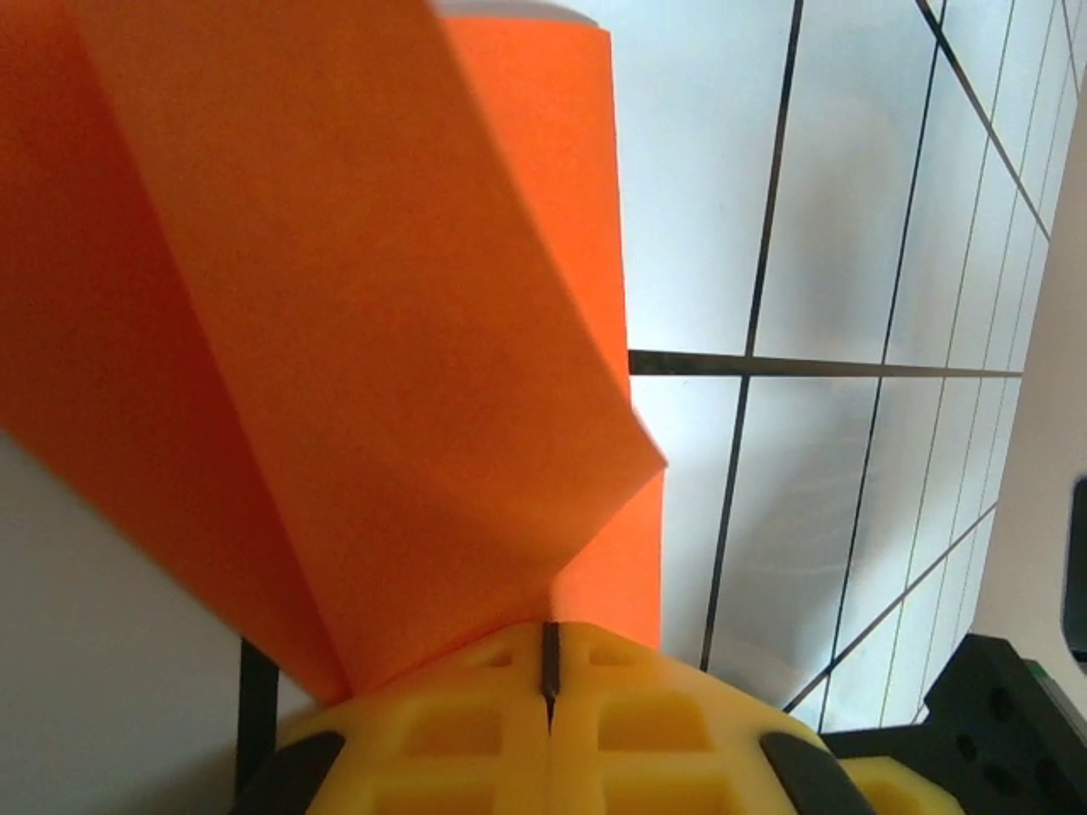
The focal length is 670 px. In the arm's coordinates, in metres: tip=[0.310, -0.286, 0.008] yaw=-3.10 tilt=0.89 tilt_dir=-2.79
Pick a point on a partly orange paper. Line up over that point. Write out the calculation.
Partly orange paper: at (447, 440)
Spot straight below the gripper: (528, 645)
Offset right in the image: about -0.019 m
Offset up in the image: about 0.035 m
Image right, in the arm's axes = (cos(yaw), sin(yaw)) = (cos(-3.10), sin(-3.10)) = (-0.999, -0.042)
Image up, in the arm's axes = (-sin(yaw), cos(yaw)) = (0.042, -0.999)
Move = offset right * image right + offset up * image up = -0.019 * (-0.999, -0.042) + 0.035 * (0.042, -0.999) = (0.020, -0.034) m
Goal = tip + move = (0.310, -0.286) + (0.020, -0.034) = (0.330, -0.320) m
Distance to move = sqrt(0.020^2 + (-0.034)^2) = 0.039 m
Lined up before moving (within 0.02 m)? 0.039 >= 0.02, so no
